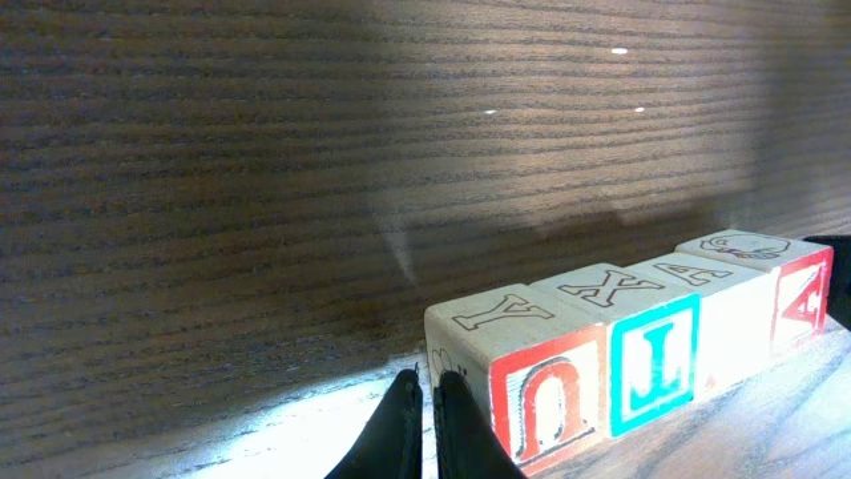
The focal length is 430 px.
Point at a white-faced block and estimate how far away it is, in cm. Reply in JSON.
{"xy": [648, 308], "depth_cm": 9.5}
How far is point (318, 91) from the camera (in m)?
0.086
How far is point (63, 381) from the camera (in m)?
0.077
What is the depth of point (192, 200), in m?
0.080
